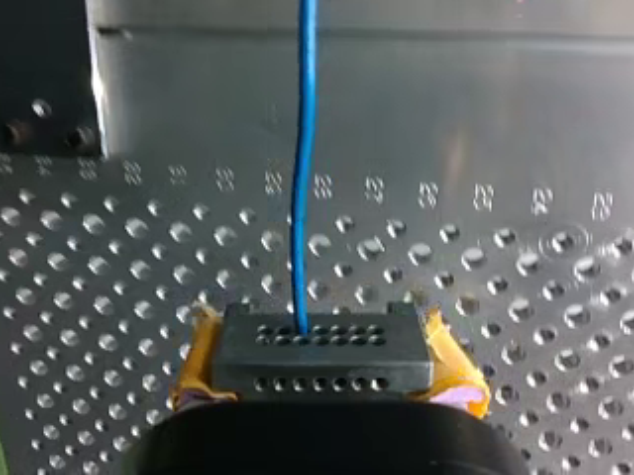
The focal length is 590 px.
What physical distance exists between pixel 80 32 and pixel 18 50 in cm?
2.8

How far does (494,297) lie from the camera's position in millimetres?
232

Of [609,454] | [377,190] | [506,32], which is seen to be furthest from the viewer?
[609,454]

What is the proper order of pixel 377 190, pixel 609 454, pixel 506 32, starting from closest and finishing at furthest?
pixel 506 32 < pixel 377 190 < pixel 609 454

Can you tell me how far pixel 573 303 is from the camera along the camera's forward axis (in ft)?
0.745

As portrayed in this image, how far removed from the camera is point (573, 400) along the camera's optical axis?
242 millimetres

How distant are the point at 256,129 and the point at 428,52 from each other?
6.9 centimetres

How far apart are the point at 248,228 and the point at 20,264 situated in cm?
11.3

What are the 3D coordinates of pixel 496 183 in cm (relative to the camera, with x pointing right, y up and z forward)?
(6.5, 2.0, 21.7)

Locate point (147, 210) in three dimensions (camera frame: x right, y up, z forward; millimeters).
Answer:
(-71, 11, 250)

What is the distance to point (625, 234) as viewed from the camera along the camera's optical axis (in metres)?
0.214

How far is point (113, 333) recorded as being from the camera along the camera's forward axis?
0.908 ft

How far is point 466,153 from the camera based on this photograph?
215 millimetres

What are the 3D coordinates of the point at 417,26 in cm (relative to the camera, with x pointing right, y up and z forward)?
(3.4, 7.1, 20.4)

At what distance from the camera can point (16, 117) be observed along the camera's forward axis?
0.243m

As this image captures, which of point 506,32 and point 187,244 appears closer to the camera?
point 506,32

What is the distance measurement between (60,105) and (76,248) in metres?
0.063

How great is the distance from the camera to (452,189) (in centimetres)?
22.1

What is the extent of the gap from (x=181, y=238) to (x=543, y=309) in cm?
14.9

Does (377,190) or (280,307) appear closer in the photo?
(377,190)

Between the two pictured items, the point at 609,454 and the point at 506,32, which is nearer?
the point at 506,32

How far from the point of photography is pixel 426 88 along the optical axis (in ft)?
0.690

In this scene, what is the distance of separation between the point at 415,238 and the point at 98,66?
0.139 metres
